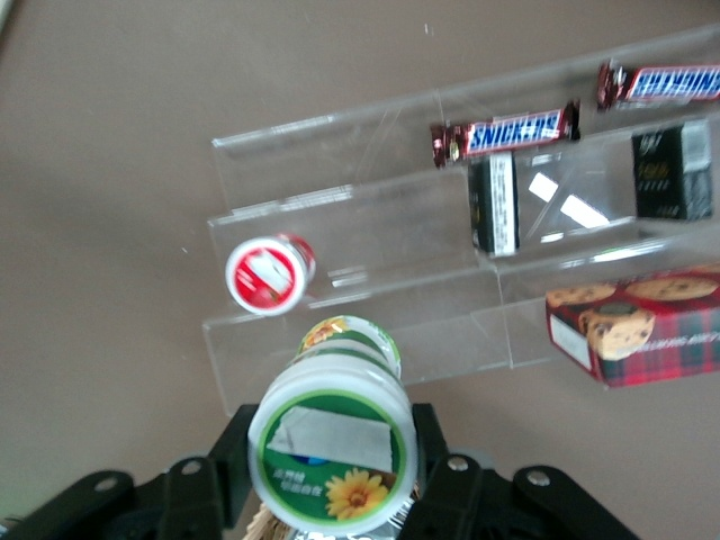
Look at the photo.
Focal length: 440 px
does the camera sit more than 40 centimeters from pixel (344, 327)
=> No.
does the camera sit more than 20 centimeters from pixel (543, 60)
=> Yes.
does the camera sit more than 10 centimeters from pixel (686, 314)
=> Yes.
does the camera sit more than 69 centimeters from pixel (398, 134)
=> No.
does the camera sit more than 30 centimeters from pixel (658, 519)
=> Yes.
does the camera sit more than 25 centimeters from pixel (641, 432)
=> Yes.
